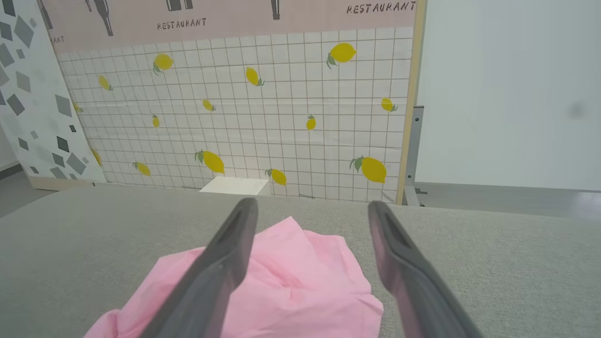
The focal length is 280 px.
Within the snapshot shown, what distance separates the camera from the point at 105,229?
0.406 m

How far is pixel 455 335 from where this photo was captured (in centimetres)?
5.9

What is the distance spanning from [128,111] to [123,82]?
106mm

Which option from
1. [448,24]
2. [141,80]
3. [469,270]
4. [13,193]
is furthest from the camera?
[13,193]

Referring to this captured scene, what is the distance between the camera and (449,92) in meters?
0.895

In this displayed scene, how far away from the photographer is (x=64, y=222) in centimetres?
44.0

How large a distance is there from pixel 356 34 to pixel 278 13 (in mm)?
223

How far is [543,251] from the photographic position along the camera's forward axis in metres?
0.312

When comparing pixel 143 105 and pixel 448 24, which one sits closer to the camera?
pixel 448 24

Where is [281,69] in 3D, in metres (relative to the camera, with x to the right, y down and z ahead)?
(-0.056, -0.296, 0.856)

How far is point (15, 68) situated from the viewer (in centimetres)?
110.8

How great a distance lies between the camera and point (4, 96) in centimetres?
118.9

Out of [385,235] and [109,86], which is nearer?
[385,235]

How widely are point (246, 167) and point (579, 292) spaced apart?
0.916 m

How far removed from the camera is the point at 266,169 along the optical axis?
3.321ft

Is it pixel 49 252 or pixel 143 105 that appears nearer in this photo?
pixel 49 252

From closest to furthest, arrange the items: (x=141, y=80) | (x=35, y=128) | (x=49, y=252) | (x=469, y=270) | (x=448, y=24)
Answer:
(x=469, y=270), (x=49, y=252), (x=448, y=24), (x=141, y=80), (x=35, y=128)

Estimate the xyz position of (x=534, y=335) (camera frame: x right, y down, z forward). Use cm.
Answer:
(19.3, 13.7, 21.8)

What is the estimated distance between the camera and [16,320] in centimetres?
26.6

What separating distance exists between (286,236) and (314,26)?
2.223 ft

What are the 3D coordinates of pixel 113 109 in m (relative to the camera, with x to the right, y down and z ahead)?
(-0.711, -0.225, 1.076)

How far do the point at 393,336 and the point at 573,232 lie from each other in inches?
12.02

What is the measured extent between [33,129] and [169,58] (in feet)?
2.741
